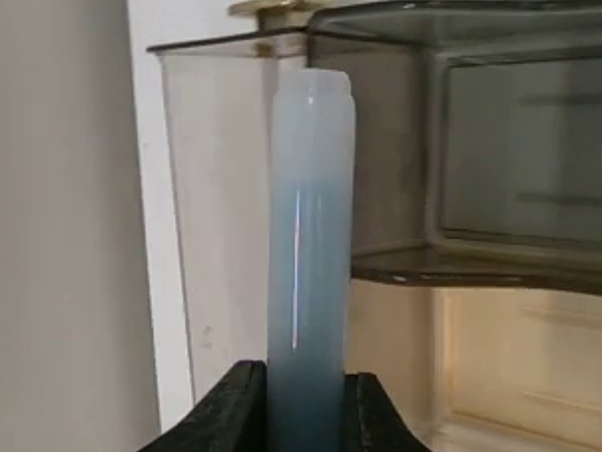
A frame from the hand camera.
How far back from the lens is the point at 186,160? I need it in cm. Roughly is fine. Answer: 32
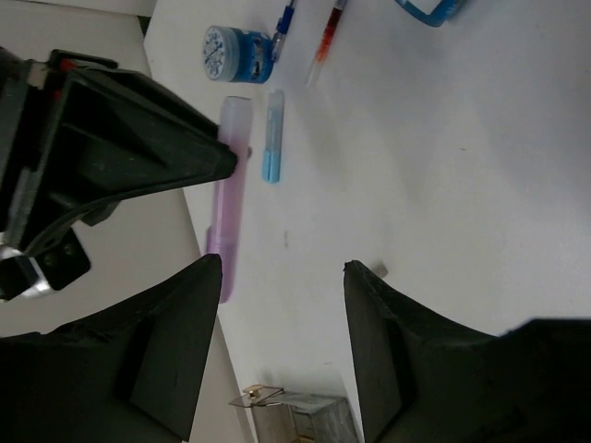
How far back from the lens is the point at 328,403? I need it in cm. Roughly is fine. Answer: 45
